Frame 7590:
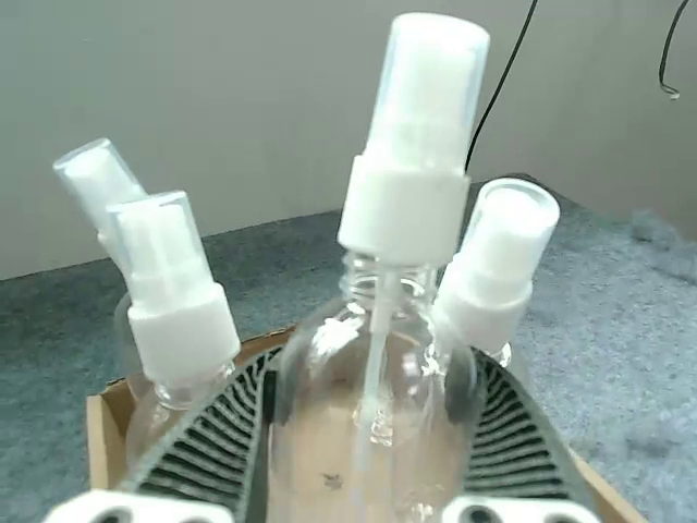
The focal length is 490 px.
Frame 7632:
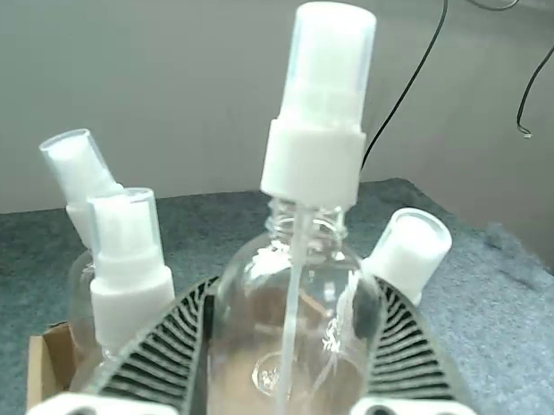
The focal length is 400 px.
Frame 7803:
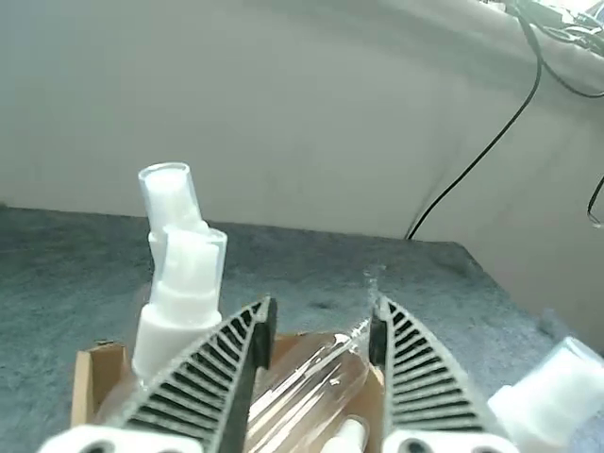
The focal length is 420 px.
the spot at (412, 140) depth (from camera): 0.470 metres
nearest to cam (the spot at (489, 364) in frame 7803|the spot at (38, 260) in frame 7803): the spot at (38, 260) in frame 7803
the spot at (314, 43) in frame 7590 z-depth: 0.396 metres
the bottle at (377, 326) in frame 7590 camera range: 0.098 metres
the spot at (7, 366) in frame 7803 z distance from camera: 0.230 metres
